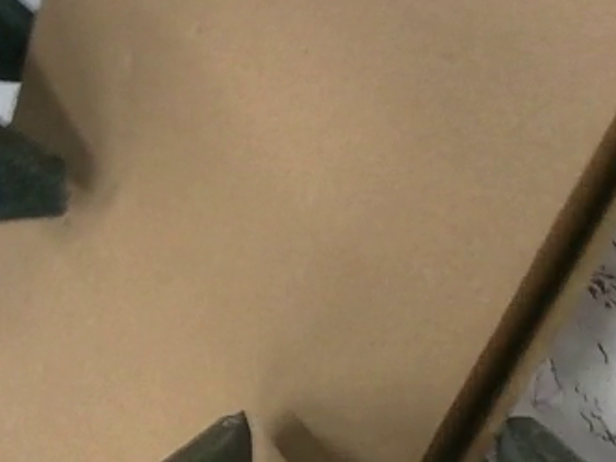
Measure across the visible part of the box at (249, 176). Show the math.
Actual size ≈ 13.6 cm
Edge pixels: (32, 48), (542, 350)
Size in pixels = sqrt((542 - 32)^2 + (350 - 48)^2) = 593 px
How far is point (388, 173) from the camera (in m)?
0.14
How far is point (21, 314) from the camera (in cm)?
18.4
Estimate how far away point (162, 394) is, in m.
0.17
